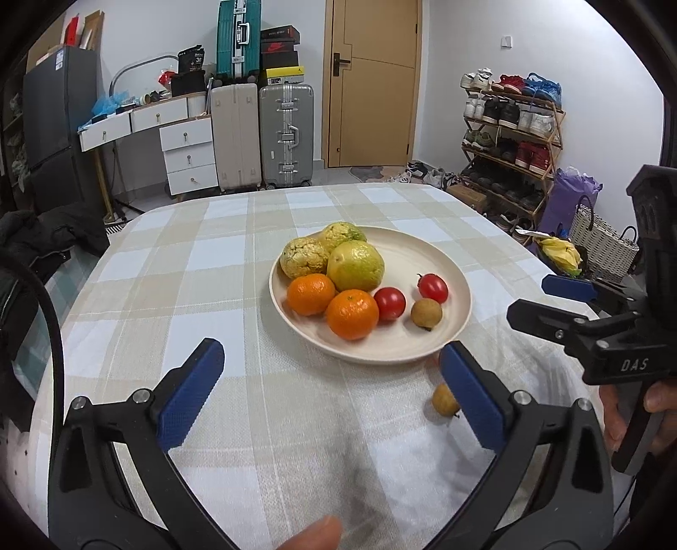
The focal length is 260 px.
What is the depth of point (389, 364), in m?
0.213
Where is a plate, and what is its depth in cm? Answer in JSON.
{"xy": [393, 342], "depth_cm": 25.2}
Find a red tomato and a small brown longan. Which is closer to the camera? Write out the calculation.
Red tomato: pixel (391, 302), depth ≈ 26.2 cm
Small brown longan: pixel (445, 403), depth ≈ 17.7 cm
Compare the depths: 17.7 < 26.2
Closer: small brown longan
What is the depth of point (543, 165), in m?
1.197
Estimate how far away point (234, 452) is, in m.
0.156
